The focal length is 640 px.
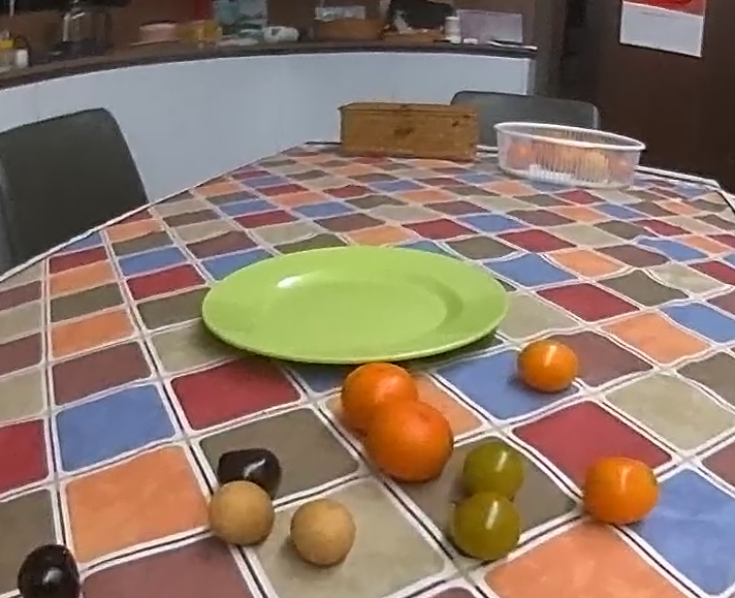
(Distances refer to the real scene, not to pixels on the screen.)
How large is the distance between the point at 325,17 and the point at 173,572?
2.436 metres

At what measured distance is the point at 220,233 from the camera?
70.8 centimetres

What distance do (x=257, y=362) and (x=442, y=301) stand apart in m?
0.153

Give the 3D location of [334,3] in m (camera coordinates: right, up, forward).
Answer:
(-0.150, 1.197, 2.368)

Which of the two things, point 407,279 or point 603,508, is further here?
point 407,279

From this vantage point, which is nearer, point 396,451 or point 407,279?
point 396,451

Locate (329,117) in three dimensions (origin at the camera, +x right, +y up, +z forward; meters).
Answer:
(-0.144, 0.671, 2.275)

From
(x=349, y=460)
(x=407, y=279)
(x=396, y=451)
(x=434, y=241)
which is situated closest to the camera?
(x=396, y=451)

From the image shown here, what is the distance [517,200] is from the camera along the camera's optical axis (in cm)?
84.9

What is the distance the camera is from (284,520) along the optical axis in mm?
268

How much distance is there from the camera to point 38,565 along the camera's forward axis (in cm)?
21.2

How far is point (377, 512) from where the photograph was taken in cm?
27.1

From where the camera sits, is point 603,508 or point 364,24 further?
point 364,24

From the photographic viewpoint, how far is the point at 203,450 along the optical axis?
12.53 inches

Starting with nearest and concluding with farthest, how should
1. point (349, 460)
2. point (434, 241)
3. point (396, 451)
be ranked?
point (396, 451)
point (349, 460)
point (434, 241)

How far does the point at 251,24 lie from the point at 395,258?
7.545 ft

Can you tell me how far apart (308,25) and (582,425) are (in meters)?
2.440

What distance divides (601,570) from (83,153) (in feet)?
4.368

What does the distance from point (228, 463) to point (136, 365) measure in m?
0.170

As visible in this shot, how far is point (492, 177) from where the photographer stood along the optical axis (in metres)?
1.005

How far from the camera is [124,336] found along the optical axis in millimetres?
459

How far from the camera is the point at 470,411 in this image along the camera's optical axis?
1.149 feet

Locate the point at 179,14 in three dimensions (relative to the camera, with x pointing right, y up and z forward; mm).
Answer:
(-750, 1155, 2286)
